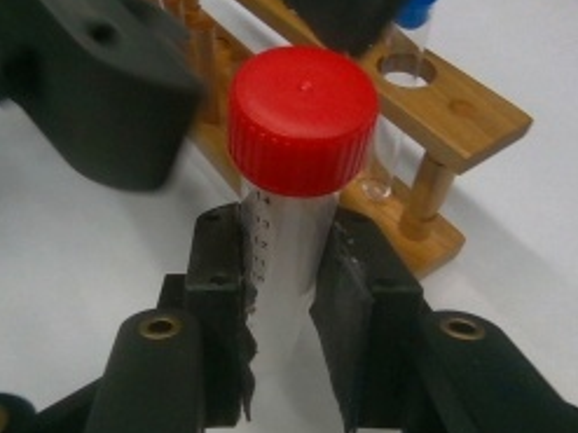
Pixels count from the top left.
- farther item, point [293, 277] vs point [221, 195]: point [221, 195]
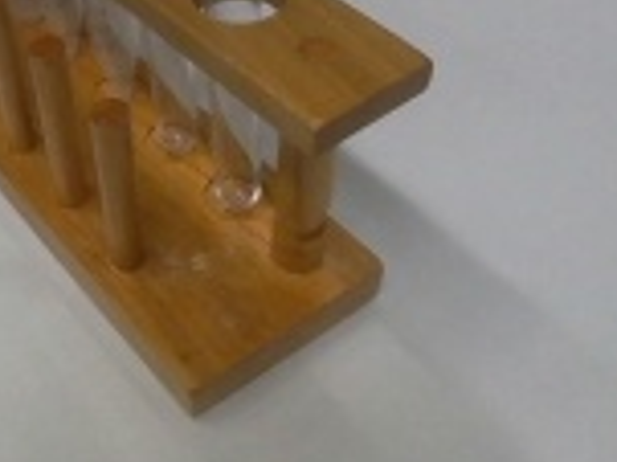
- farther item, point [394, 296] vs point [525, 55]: point [525, 55]
